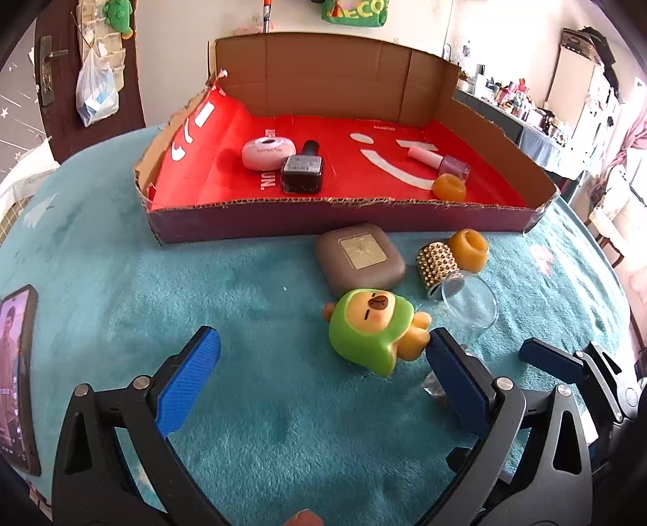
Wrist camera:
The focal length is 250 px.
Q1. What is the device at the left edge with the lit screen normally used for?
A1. Making calls and using apps

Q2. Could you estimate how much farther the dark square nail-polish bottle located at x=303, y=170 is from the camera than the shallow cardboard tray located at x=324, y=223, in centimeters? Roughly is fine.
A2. 3

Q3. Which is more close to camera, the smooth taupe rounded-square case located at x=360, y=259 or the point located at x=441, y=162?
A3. smooth taupe rounded-square case

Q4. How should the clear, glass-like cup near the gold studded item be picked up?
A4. Grip it gently by its sides, since it may crack if squeezed too hard.

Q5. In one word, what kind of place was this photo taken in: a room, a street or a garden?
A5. Room

